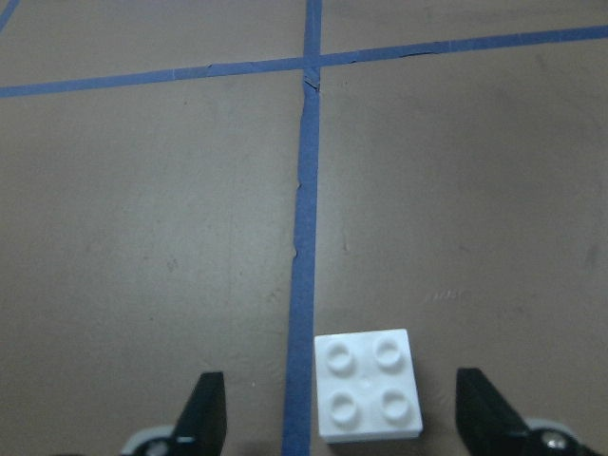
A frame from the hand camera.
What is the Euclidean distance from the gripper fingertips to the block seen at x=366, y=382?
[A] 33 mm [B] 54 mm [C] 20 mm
C
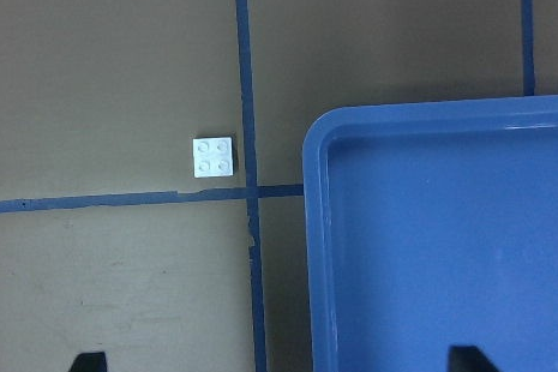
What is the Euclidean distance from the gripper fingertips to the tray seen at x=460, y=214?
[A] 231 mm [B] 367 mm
B
